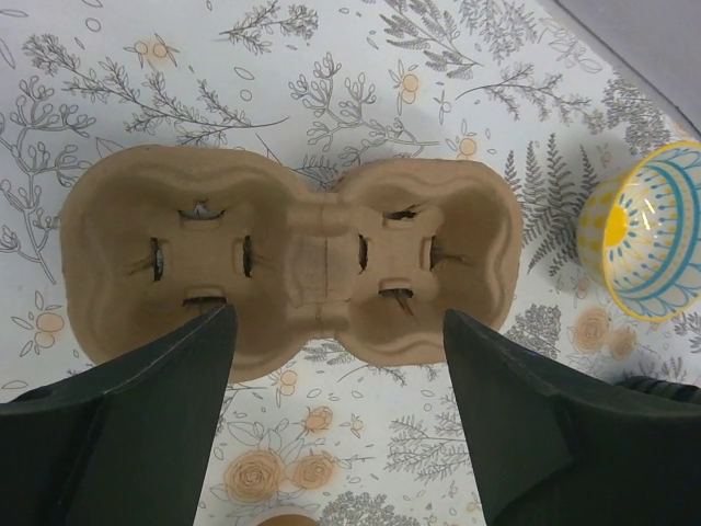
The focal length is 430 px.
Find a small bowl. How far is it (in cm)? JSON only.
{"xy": [639, 229], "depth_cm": 33.6}
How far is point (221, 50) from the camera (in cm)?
23.2
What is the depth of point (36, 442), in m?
0.054
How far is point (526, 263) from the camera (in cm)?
32.1
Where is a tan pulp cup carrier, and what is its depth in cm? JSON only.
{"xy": [305, 274], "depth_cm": 20.1}
